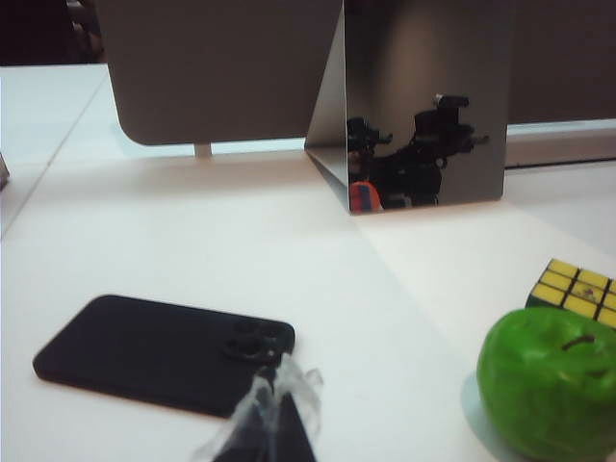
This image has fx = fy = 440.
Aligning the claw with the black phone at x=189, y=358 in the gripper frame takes 0.08 meters to the left and 0.14 meters down.
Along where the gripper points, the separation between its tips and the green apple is 0.09 meters.
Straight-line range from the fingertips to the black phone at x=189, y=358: 0.22 meters.
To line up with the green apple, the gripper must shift right.
